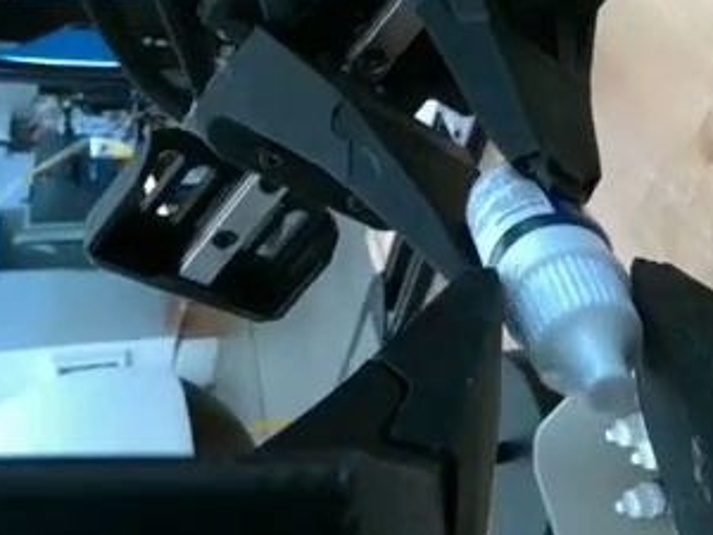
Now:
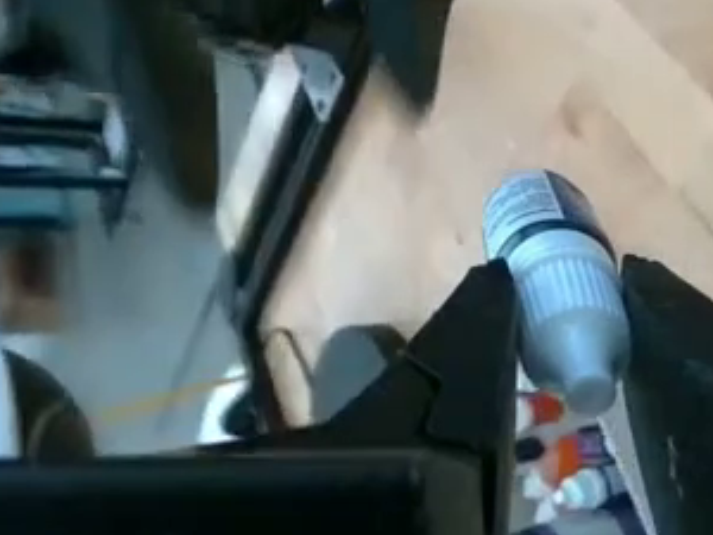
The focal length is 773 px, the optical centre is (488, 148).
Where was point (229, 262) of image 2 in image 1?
[379, 283]
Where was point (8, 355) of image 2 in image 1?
[185, 384]
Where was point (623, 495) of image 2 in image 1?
out of view
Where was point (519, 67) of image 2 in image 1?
[652, 93]
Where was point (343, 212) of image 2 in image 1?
hidden
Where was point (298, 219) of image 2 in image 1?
hidden
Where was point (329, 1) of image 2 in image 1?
hidden
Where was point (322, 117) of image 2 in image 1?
[459, 144]
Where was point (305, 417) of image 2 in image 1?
hidden
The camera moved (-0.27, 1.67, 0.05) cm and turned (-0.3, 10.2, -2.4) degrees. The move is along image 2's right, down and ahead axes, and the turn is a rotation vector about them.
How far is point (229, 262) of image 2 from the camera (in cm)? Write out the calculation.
Match in image 1: (379, 283)
Lens distortion: small
With the camera's turn undone = (379, 283) rotated by (0.3, -10.2, 2.4) degrees = (228, 277)
Parallax in y = 277 - 262 = 15 px
Pixels from centre = 277 - 148 = 129 px
Depth = (focal length * move down - pixels from centre * move ahead) / parallax = (773 * 1.67 - 129 * 0.05) / 15 = (1290.91 - 6.45) / 15 = 1284.46 / 15 = 85.6 cm
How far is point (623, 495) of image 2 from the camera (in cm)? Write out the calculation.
Match in image 1: out of view, so can't triangulate
Depth ≈ 37.8 cm
